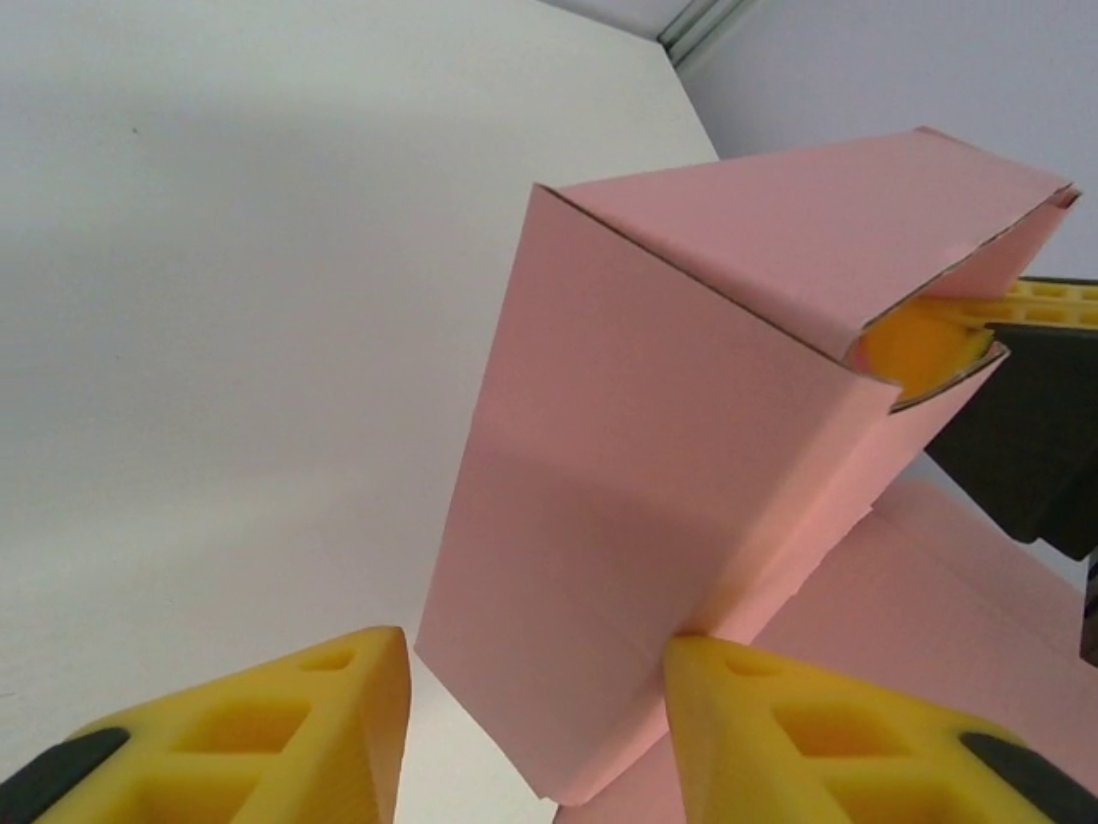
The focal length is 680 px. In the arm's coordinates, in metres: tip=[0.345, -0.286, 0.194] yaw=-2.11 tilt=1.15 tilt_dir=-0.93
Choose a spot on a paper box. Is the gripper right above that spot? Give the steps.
Paper box: pixel (680, 442)
Where the gripper would land: (192, 748)
Gap right in the image ≈ -0.007 m, ignoring height (the point only appears right of the landing spot because of the viewpoint)
Gap up in the image ≈ 0.020 m
Image right, in the arm's axes = (cos(yaw), sin(yaw)) = (cos(-2.11), sin(-2.11)) = (-0.513, -0.858)
Image up, in the arm's axes = (-sin(yaw), cos(yaw)) = (0.858, -0.513)
Move = gap right × image right + gap up × image up = -0.007 × (-0.513, -0.858) + 0.020 × (0.858, -0.513) = (0.021, -0.004) m
Target = tip + move = (0.345, -0.286) + (0.021, -0.004) = (0.366, -0.290) m
Length of the move = √(0.021² + (-0.004)²) = 0.021 m
Lined up (within 0.02 m)? 0.021 ≥ 0.02, so no
